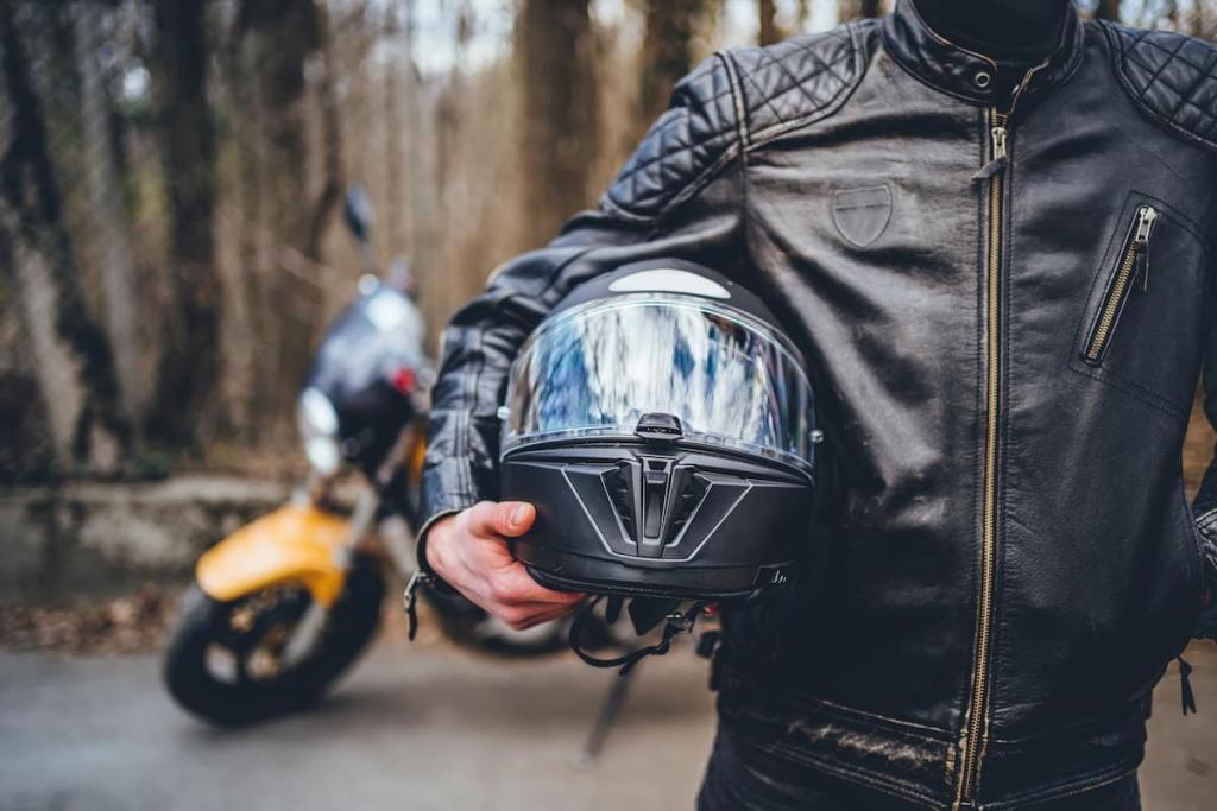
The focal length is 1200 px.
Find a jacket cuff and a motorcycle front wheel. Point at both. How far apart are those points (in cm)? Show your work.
Jacket cuff: pixel (422, 556), depth ≈ 107.4 cm
Motorcycle front wheel: pixel (265, 650), depth ≈ 232.4 cm
Difference in the image plane ≈ 60.1 cm
Depth difference = 232.4 - 107.4 = 125.0 cm
Straight-line distance = √(difference in the image plane² + depth difference²) = √(60.1² + 125.0²) = 138.7 cm
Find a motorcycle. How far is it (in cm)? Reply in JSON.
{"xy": [320, 550], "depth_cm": 223.4}
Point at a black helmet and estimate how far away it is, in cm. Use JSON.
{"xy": [661, 438], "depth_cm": 97.9}
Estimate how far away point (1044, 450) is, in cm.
97.5
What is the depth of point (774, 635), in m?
1.057
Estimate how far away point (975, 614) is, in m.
0.981
